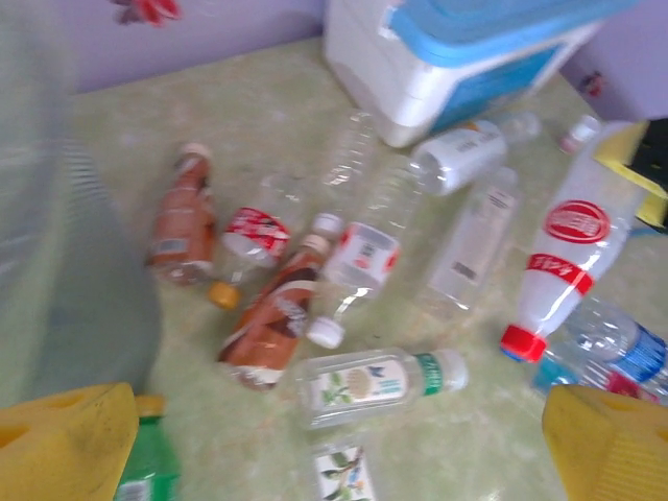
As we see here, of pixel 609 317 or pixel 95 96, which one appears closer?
pixel 609 317

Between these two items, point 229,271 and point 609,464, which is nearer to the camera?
point 609,464

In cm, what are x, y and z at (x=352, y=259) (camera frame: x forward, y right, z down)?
(39.8, 1.8, 0.9)

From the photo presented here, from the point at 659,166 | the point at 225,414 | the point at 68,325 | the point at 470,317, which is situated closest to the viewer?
the point at 68,325

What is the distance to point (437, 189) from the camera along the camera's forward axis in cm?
48.2

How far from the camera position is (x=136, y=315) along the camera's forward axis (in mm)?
312

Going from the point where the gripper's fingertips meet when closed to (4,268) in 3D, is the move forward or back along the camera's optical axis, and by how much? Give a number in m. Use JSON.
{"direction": "forward", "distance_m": 0.037}

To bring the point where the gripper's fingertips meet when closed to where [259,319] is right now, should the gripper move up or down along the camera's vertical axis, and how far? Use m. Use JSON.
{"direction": "down", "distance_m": 0.032}

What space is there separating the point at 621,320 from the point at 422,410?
222mm

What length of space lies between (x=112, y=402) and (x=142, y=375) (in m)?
0.32

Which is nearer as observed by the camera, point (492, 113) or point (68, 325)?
point (68, 325)

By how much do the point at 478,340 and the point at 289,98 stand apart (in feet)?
1.26

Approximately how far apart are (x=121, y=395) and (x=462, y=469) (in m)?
0.39

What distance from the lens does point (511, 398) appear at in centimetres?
42.7

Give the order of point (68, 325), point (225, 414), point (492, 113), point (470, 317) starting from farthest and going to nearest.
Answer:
1. point (492, 113)
2. point (470, 317)
3. point (225, 414)
4. point (68, 325)

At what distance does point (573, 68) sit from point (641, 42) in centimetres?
10.6

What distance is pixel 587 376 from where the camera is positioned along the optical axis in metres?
0.40

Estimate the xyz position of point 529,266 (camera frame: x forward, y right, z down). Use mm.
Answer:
(324, 155, 13)

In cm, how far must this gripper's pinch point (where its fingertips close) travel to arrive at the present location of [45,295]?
12.4

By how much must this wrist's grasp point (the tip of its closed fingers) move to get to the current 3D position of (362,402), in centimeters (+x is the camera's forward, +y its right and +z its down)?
(24.8, 2.3, 9.8)

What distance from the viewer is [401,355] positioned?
37.5cm

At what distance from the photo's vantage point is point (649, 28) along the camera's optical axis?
0.58 m

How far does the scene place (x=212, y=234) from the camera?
0.41m

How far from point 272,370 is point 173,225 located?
16.3cm

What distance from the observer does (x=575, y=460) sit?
0.271 feet

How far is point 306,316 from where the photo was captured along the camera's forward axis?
0.39 metres

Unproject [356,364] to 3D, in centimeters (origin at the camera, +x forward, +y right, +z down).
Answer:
(35.5, 1.9, 9.9)
